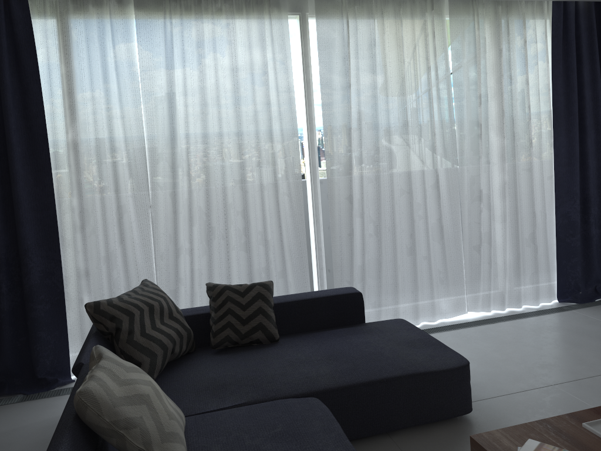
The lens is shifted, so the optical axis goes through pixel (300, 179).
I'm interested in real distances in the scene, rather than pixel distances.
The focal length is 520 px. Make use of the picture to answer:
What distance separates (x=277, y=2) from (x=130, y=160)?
157cm

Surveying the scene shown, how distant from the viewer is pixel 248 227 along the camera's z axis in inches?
149

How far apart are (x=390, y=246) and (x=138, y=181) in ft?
6.39

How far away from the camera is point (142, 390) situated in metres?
1.81

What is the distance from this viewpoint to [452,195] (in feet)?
13.7

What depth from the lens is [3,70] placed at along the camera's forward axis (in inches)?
130

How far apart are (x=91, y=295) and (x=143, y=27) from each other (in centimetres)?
188

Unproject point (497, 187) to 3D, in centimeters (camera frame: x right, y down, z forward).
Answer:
(163, 6, 429)

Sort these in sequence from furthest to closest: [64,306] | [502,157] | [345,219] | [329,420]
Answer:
1. [502,157]
2. [345,219]
3. [64,306]
4. [329,420]

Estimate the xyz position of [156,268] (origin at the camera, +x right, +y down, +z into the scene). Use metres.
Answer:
(-1.01, 0.63, 3.65)

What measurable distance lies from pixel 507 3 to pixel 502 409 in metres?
3.17

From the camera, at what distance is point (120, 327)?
255 cm

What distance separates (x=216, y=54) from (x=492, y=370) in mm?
2789

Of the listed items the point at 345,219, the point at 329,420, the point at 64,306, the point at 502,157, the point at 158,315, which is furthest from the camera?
the point at 502,157

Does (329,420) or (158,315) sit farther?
(158,315)

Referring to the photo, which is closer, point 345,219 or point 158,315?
point 158,315

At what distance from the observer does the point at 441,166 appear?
416 centimetres

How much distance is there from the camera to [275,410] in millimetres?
2226

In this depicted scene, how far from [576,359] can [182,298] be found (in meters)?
2.63

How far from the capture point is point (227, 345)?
294 centimetres

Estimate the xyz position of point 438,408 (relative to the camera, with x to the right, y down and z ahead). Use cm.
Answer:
(68, 113, 256)

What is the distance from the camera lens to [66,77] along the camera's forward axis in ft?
11.3

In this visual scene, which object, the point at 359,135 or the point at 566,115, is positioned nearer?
the point at 359,135
